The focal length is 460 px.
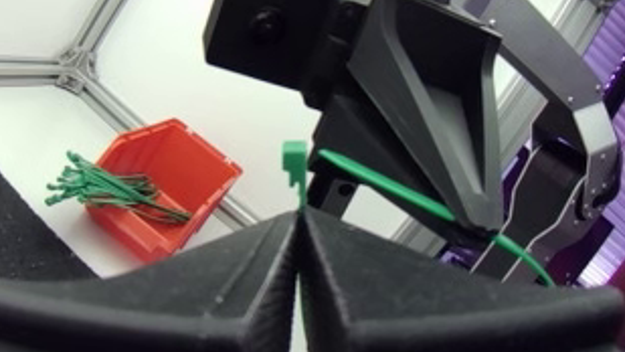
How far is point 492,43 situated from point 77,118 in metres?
0.78

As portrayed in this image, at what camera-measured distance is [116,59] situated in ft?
2.73

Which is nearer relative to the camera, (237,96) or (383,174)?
(383,174)

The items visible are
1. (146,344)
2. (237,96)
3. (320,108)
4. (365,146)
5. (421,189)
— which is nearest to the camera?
(146,344)

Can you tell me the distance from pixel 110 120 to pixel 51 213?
0.35 m

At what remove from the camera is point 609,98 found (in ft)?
7.17

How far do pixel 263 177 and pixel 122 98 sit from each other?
32.5 cm

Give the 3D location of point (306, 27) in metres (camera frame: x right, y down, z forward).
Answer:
(-0.002, -0.059, 0.176)

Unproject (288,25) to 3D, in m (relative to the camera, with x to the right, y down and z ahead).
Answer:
(-0.010, -0.059, 0.174)

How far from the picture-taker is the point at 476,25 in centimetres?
14.6

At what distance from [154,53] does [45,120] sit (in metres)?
0.26

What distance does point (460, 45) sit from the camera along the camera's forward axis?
0.486 feet

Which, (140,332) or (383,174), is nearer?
(140,332)

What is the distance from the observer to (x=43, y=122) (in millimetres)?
656

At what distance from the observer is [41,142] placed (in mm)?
610

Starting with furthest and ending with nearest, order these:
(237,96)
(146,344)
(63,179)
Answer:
(237,96)
(63,179)
(146,344)

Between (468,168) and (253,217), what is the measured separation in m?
0.74

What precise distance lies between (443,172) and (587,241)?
6.482 ft

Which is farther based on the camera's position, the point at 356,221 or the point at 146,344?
the point at 356,221

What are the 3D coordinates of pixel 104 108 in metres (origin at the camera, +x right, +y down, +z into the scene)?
(-0.407, -0.122, 0.825)

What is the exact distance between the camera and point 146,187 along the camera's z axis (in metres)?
0.69

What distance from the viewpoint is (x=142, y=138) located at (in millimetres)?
606

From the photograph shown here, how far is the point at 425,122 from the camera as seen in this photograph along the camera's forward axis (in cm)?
11.7
